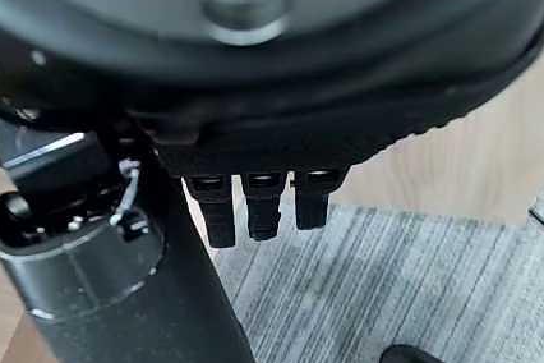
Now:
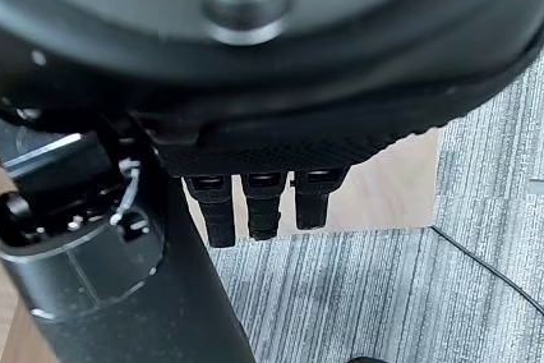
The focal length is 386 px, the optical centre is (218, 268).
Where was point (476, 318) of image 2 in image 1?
[538, 329]
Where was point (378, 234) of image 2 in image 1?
[452, 222]
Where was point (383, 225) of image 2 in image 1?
[465, 213]
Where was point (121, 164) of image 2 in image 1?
on the gripper
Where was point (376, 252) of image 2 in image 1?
[444, 241]
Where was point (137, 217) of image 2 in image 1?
on the gripper
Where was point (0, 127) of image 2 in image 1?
on the gripper
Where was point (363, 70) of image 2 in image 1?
on the gripper
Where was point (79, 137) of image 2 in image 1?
on the gripper
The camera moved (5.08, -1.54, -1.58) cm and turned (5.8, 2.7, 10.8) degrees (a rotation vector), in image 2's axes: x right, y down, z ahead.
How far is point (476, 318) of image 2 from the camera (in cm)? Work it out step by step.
Match in image 1: (538, 329)
Lens distortion: small
Corrected for the turn = (538, 329) rotated by (-5.8, -2.7, -10.8) degrees = (521, 308)
Disparity in x = 521 - 476 = 45 px
Pixels from centre = 521 - 218 = 303 px
Depth = (focal length × move right - pixels from centre × move ahead) / disparity = (386 × 5.08 - 303 × (-1.58)) / 45 = (1960.88 - (-478.74)) / 45 = 2439.62 / 45 = 54.2 cm
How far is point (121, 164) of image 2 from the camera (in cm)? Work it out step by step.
Match in image 1: it moves with the camera, so can't triangulate
Depth by eye ≈ 5.9 cm
